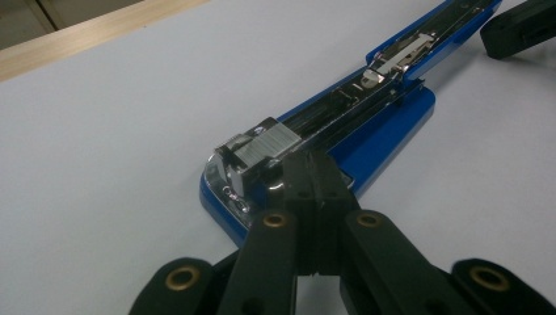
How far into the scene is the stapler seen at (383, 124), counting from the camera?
Approx. 0.142 m.
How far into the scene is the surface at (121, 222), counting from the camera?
Approx. 0.125 m.
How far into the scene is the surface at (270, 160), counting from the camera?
Approx. 0.097 m.
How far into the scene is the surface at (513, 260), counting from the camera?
Approx. 0.112 m.
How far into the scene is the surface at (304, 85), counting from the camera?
Approx. 0.181 m.
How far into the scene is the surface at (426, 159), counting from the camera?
Approx. 0.143 m.
